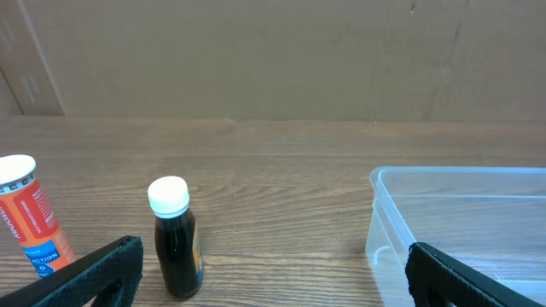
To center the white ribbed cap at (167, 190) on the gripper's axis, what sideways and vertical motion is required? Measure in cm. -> left: 8.2 centimetres; down: 4.7 centimetres
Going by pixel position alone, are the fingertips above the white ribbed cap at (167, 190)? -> no
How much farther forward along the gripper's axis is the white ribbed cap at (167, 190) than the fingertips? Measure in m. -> 0.109 metres
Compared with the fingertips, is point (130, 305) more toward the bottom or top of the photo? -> bottom
